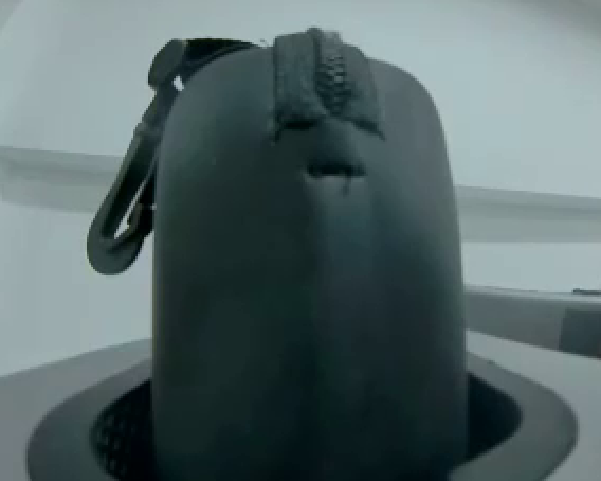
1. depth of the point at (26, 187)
Approximately 99.9 cm
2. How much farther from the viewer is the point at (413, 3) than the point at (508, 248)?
Approximately 16.9 cm
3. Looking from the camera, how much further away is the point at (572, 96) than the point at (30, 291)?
Approximately 27.6 cm
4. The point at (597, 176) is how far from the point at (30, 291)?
Approximately 231.5 cm
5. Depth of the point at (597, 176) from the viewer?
Approximately 110.0 cm
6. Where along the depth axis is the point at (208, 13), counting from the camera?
Approximately 107.3 cm
